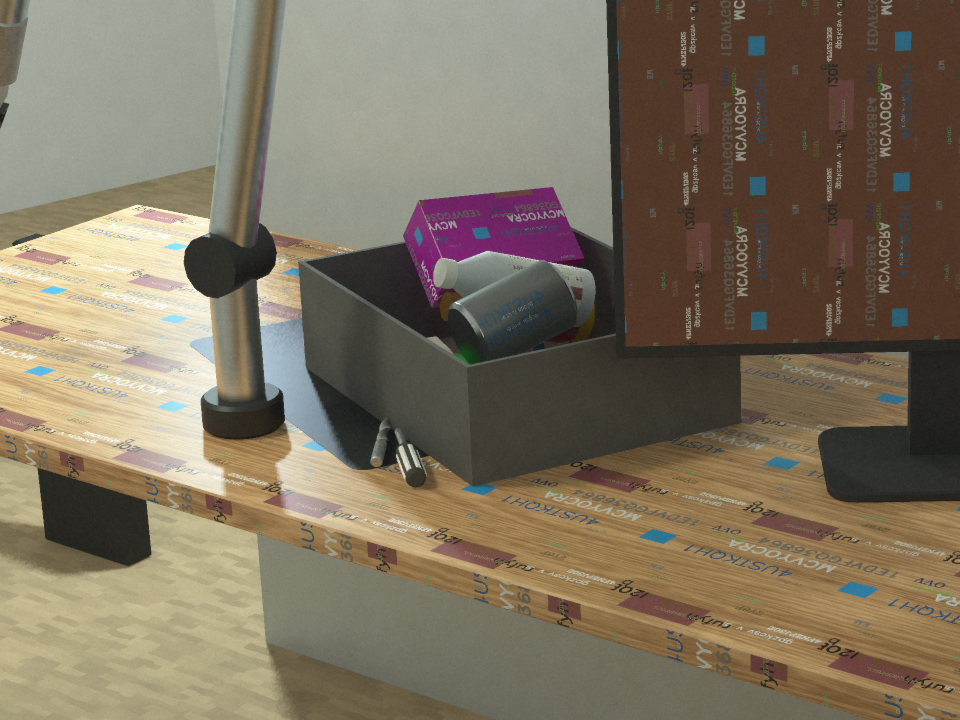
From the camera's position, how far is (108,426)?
100.94 inches

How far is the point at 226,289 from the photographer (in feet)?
8.063

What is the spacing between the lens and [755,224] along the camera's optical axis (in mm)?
2289

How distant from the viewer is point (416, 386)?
244.3cm

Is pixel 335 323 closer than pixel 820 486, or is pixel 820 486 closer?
pixel 820 486

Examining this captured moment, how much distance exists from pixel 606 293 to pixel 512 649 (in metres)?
0.866

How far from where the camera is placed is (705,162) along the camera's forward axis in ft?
7.453

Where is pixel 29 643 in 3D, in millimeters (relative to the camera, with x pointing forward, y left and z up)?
(3765, 678, -427)

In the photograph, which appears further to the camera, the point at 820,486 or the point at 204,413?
the point at 204,413

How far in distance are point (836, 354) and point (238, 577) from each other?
1.537 meters

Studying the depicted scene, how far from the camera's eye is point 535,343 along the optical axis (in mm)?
2457

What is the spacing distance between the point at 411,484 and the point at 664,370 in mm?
275

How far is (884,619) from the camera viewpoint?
2060 millimetres

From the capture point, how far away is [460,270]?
2.514 metres

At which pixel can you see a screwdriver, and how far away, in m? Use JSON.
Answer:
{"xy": [409, 461], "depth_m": 2.381}

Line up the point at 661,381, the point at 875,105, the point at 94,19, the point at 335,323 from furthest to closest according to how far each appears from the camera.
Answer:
the point at 94,19
the point at 335,323
the point at 661,381
the point at 875,105

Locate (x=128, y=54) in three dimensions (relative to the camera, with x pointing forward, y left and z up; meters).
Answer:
(6.119, 0.860, 0.747)

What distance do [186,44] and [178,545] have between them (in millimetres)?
2399
